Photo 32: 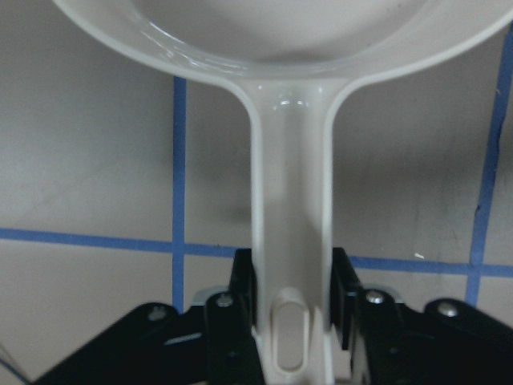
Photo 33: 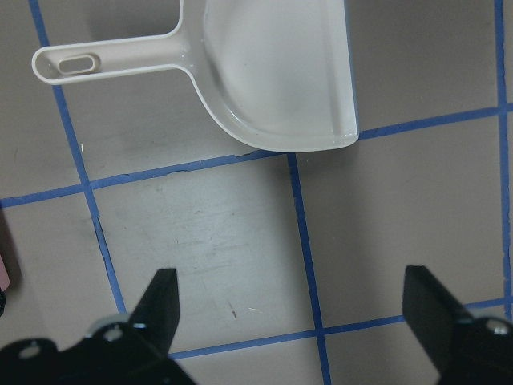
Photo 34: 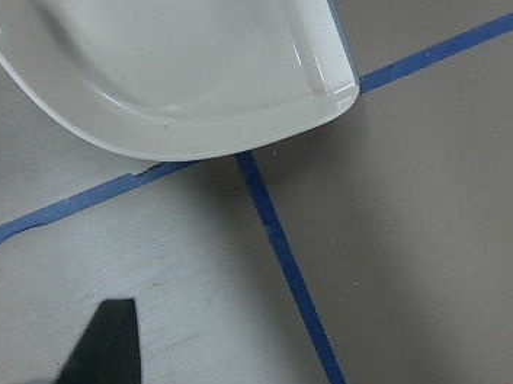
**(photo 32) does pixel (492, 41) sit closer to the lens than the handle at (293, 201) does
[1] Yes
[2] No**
2

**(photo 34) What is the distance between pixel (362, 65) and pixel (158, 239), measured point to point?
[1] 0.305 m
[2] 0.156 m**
2

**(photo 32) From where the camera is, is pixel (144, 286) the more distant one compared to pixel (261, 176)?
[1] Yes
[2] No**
1

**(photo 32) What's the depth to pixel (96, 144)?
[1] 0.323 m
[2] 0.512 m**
1

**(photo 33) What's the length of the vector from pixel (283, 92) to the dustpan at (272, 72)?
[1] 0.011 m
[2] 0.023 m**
2

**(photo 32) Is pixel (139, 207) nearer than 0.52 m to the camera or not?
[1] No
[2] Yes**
2

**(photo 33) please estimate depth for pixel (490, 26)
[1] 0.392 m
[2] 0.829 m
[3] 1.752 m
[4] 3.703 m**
1

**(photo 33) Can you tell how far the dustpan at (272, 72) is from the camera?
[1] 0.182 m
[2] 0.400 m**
2

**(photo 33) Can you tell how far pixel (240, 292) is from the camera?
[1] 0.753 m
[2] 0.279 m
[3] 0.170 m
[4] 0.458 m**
4

